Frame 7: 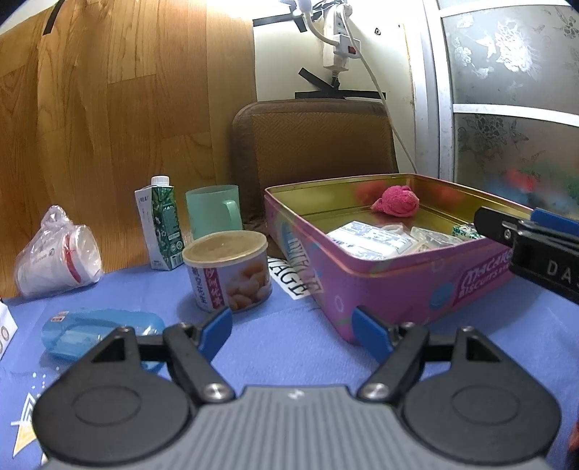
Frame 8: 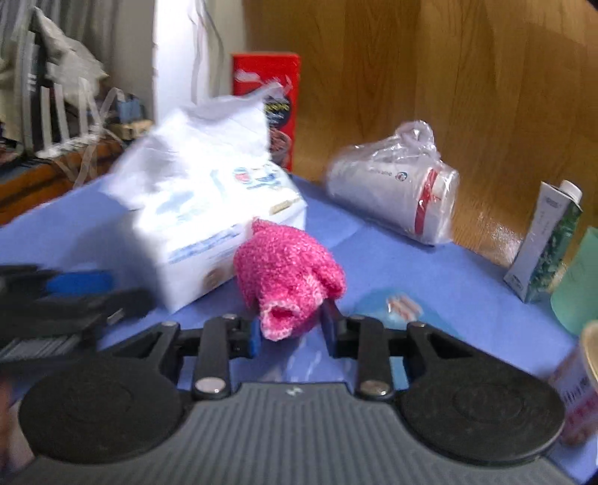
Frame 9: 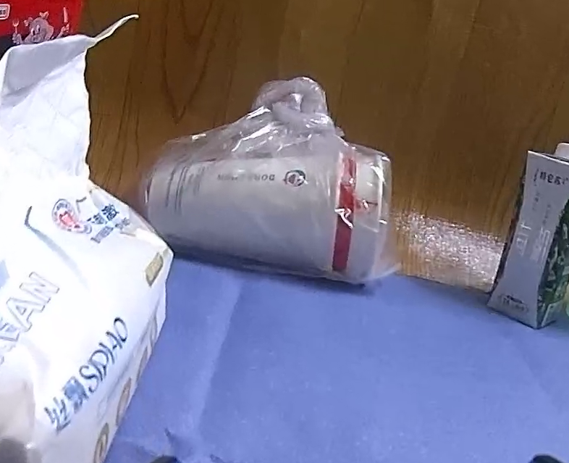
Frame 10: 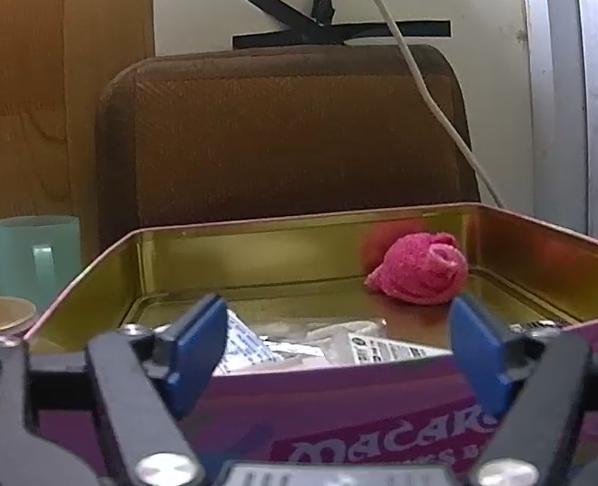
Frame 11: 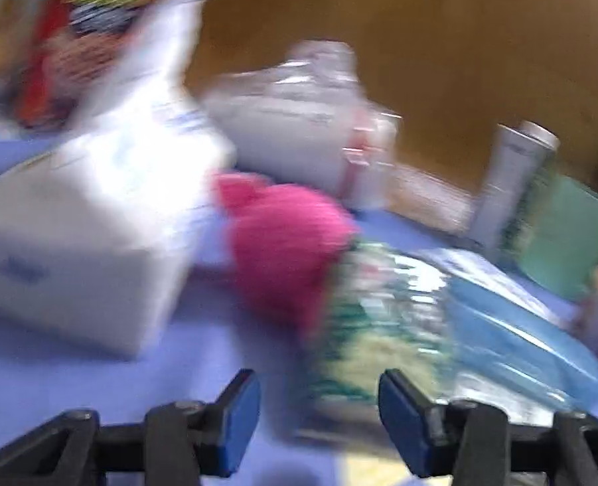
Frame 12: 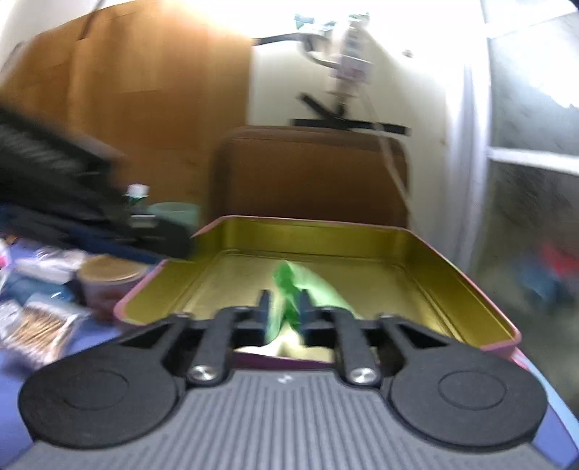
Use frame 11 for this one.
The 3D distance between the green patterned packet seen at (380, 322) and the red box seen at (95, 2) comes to 29.2 cm.
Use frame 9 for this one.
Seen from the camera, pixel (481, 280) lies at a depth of 38.7 cm.
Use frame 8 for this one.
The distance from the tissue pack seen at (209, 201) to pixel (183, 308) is 8.3 cm.
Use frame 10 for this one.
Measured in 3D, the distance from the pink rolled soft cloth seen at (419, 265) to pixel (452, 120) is 17.4 cm.
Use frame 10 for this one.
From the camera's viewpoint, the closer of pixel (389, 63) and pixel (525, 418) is pixel (525, 418).
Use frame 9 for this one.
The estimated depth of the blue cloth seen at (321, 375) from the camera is 23.3 cm.
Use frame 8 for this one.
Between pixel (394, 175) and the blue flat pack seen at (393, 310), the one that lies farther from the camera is pixel (394, 175).
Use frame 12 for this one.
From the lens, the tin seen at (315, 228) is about 39.4 cm away.
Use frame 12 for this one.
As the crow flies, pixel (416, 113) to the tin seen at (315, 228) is 27.9 cm.
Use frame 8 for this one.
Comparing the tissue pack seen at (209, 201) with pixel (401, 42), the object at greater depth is pixel (401, 42).
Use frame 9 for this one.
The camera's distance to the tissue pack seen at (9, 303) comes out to 13.5 cm.
